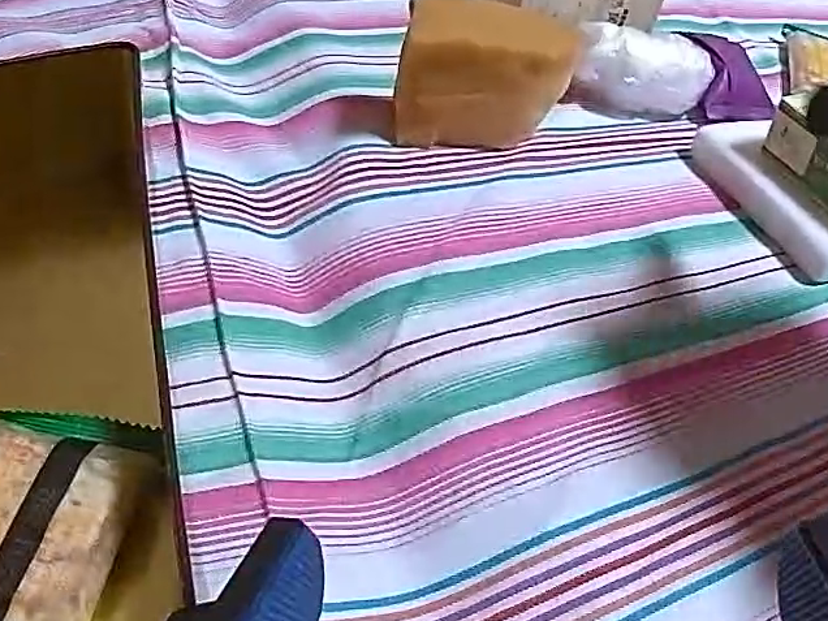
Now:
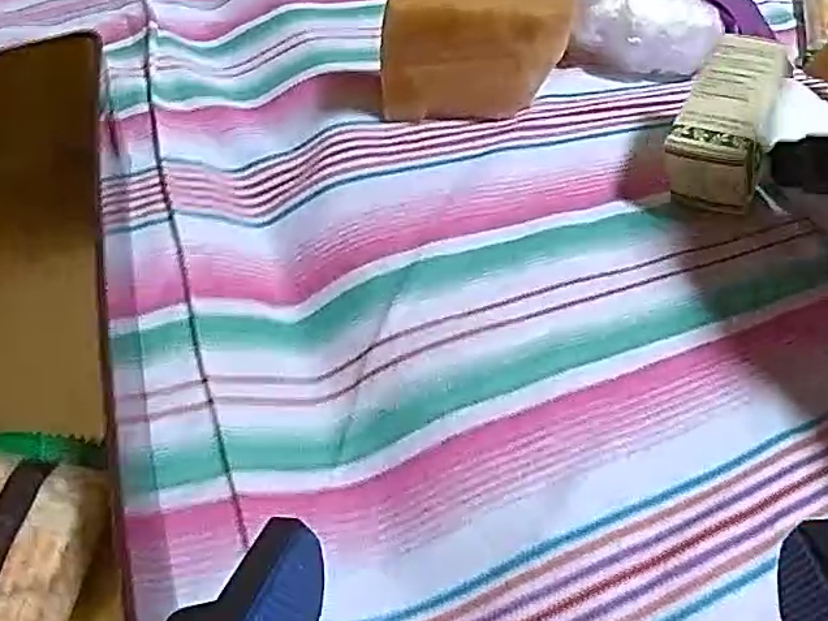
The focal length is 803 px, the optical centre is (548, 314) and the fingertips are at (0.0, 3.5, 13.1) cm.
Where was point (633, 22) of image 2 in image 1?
[629, 63]
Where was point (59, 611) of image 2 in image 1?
[95, 580]
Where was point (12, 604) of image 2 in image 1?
[52, 571]
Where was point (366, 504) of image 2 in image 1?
[379, 495]
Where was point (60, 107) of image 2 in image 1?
[92, 113]
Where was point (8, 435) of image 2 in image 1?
[43, 416]
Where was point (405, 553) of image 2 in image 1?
[416, 540]
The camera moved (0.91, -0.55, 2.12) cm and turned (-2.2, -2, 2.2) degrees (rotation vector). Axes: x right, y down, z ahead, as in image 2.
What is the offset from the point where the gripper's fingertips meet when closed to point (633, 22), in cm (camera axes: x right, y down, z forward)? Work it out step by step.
In image 1: (629, 63)
Lens distortion: small
With the camera's turn undone = (629, 63) rotated by (2.2, 2, -2.2) degrees = (648, 24)
Shift in x = 648 − 633 = 15 px
Pixels from centre = 648 − 548 = 100 px
Depth = (focal length × move right − pixels from centre × move ahead) ÷ shift = (803 × 0.91 − 100 × 2.12) ÷ 15 = (730.73 − 212) ÷ 15 = 518.73 ÷ 15 = 34.6 cm
Right of the camera ≈ 3.8 cm
Down from the camera ≈ -13.2 cm
From the fingertips = (right, down, depth) − fingertips = (3.8, -13.2, 34.6) − (0.0, 3.5, 13.1) = (3.8, -16.7, 21.5) cm
Would closing now pinch that exact spot? no
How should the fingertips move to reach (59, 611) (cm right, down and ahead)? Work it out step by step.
In image 1: (95, 580)
Lens distortion: too large to triangulate
Estimated depth ≈ 14.1 cm
Right of the camera ≈ -10.5 cm
Down from the camera ≈ 6.4 cm
From the fingertips = (right, down, depth) − fingertips = (-10.5, 6.4, 14.1) − (0.0, 3.5, 13.1) = (-10.5, 2.9, 1.0) cm
Would closing now pinch that exact spot? no
